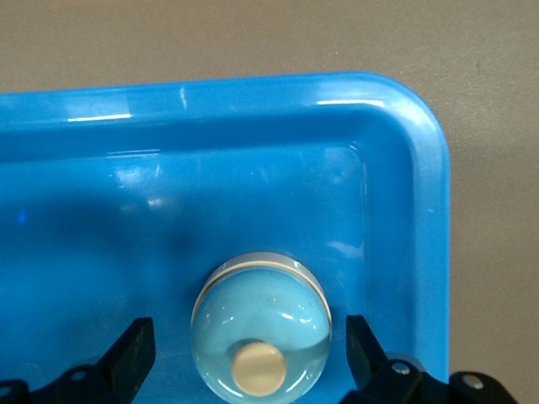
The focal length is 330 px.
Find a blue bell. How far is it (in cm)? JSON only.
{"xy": [259, 325], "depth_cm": 12.3}
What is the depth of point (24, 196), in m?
0.151
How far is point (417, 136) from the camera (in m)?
0.120
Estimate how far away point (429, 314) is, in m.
0.128
